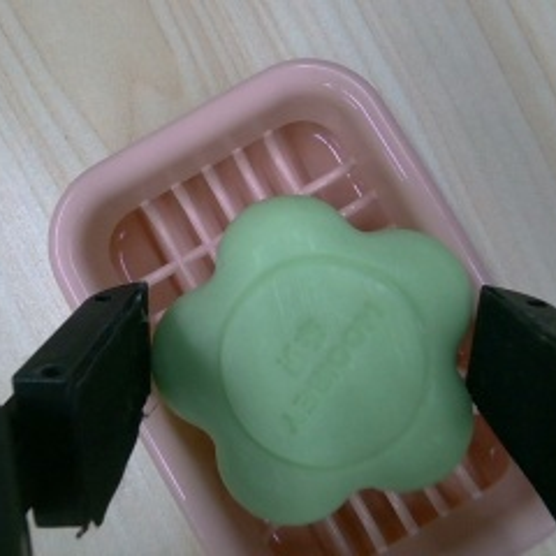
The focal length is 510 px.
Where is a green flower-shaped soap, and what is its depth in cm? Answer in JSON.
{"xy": [304, 348], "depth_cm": 9.2}
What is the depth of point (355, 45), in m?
0.147
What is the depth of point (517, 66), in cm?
14.6
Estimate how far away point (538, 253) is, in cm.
14.5
